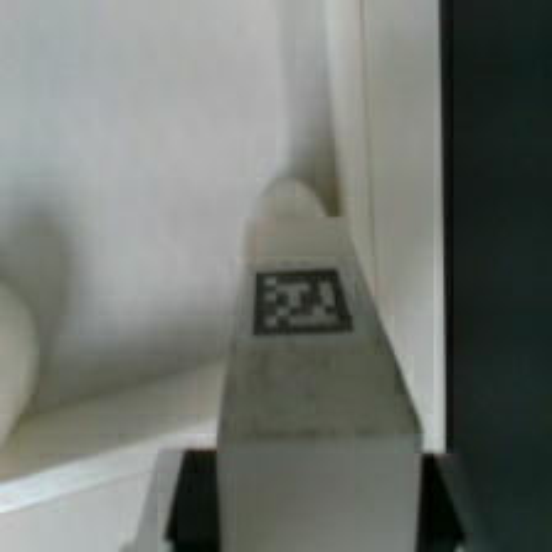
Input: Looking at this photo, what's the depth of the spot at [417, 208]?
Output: 4.6in.
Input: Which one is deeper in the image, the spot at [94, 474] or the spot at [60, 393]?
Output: The spot at [60, 393].
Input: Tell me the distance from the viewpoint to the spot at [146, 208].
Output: 5.5in.
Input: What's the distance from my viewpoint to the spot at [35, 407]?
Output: 6.0in.
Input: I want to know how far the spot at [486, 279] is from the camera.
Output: 6.0in.
